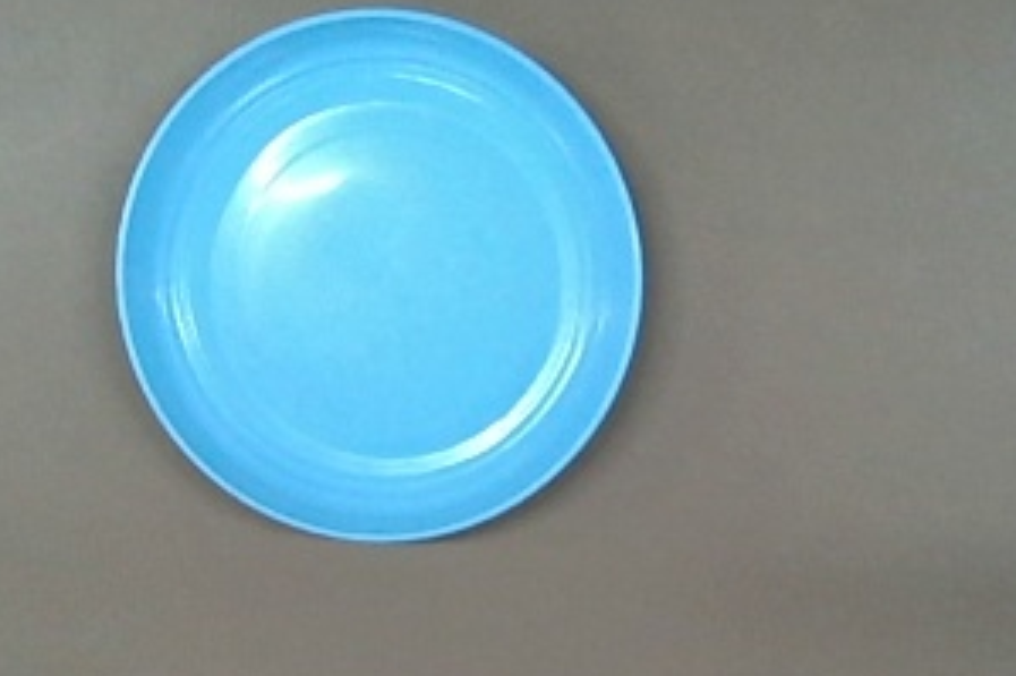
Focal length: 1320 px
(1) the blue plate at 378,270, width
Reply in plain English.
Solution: The width across the blue plate at 378,270 works out to 20.2 cm.
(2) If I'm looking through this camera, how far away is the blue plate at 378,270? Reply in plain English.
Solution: The distance from the camera to the blue plate at 378,270 is 51.4 cm.
